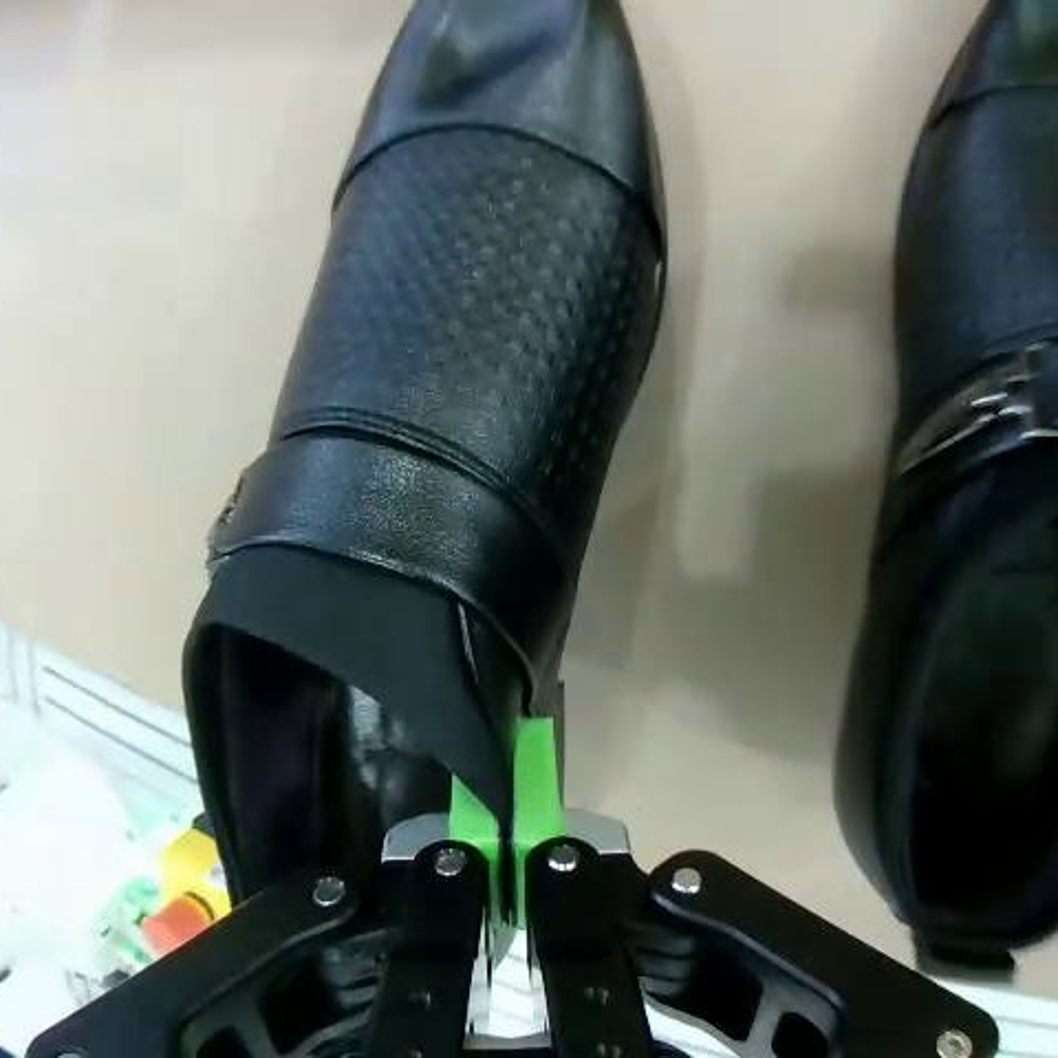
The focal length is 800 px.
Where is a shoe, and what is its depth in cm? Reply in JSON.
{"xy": [375, 640], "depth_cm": 11.8}
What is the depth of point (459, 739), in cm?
11.5
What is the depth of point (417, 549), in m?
0.124
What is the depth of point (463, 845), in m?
0.109
